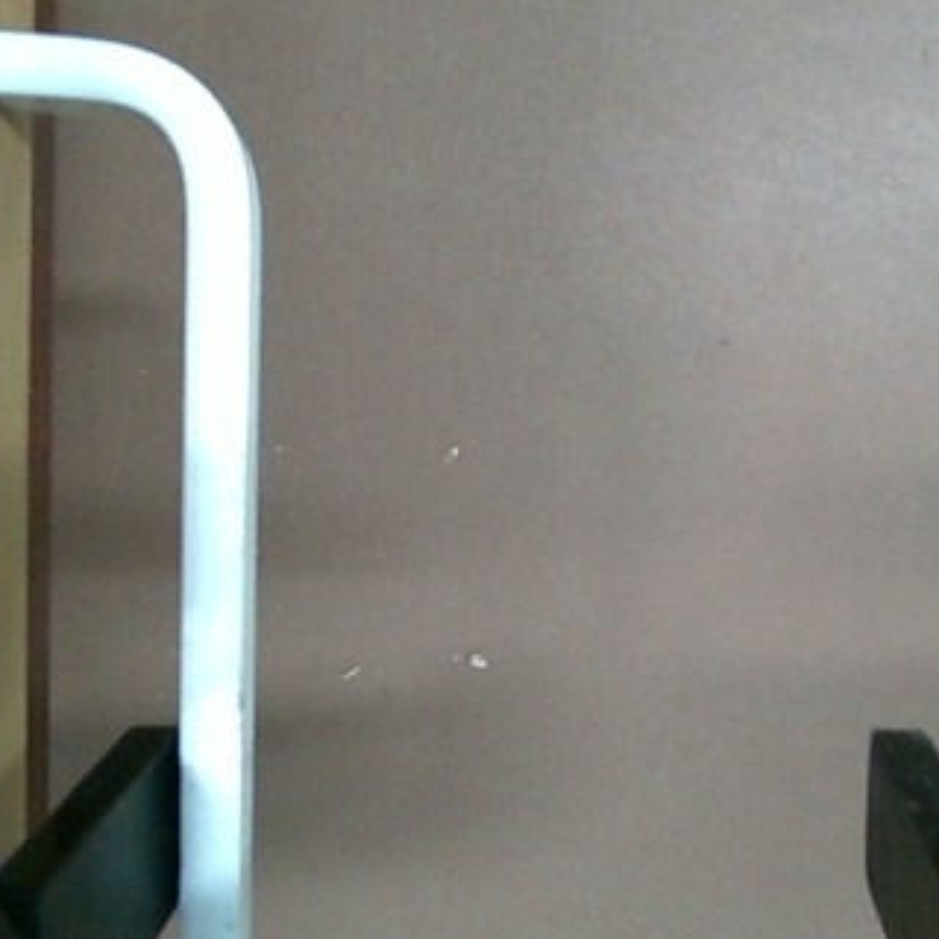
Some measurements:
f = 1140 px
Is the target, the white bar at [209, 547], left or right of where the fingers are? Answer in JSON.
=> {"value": "left"}
